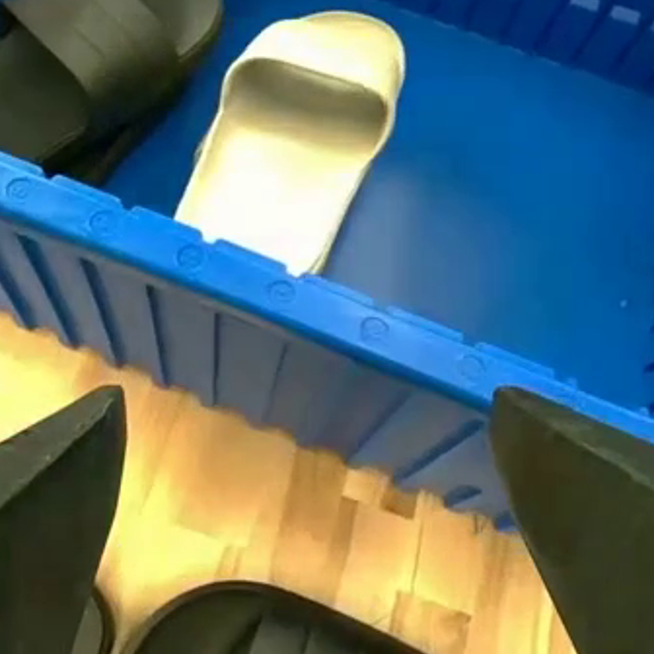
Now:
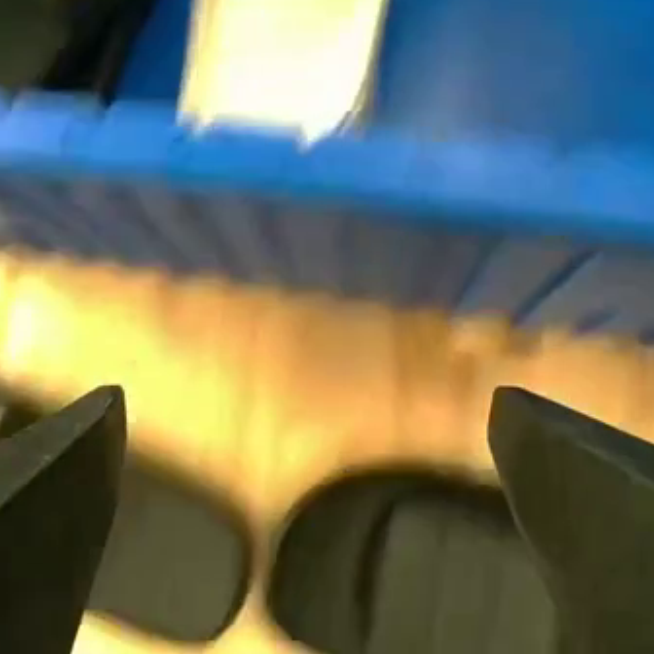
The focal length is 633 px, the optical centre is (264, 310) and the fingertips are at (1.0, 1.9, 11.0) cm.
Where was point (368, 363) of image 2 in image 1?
[263, 488]
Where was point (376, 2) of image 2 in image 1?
[349, 188]
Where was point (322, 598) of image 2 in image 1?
out of view
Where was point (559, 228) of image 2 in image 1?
[464, 398]
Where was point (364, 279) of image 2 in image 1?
[281, 411]
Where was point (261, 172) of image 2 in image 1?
[242, 290]
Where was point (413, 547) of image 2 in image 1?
[277, 649]
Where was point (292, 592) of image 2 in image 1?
out of view
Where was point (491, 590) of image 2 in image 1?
out of view
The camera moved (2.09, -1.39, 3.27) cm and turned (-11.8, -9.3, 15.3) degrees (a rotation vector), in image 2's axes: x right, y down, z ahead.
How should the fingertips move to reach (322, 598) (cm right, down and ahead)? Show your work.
Same point in image 1: out of view, so can't triangulate
Estimated depth ≈ 30.3 cm
Right of the camera = (x - centre x) * depth / focal length = (322 - 264) * 30.3 / 633 = 2.8 cm
Down from the camera = (y - centre y) * depth / focal length = (598 - 310) * 30.3 / 633 = 13.8 cm
Offset = (right, down, depth) - fingertips = (2.8, 13.8, 30.3) - (1.0, 1.9, 11.0) = (1.8, 11.9, 19.3) cm
Between the fingers? no
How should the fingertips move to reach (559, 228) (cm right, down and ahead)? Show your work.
Same point in image 1: (464, 398)
Lens distortion: small
Corrected for the turn = (464, 398) rotated by (11.8, 9.3, -15.3) degrees = (584, 196)
Disparity in y = 196 - 228 = -32 px
Pixels from centre = 196 - 310 = -114 px
Depth = (focal length * move down - pixels from centre * move ahead) / disparity = (633 * (-1.39) - (-114) * 3.27) / (-32) = (-879.87 - (-372.78)) / (-32) = -507.09 / (-32) = 15.8 cm
Right of the camera = (x - centre x) * depth / focal length = (559 - 264) * 15.8 / 633 = 7.4 cm
Down from the camera = (y - centre y) * depth / focal length = (228 - 310) * 15.8 / 633 = -2.0 cm
Offset = (right, down, depth) - fingertips = (7.4, -2.0, 15.8) - (1.0, 1.9, 11.0) = (6.4, -3.9, 4.8) cm
Between the fingers? no
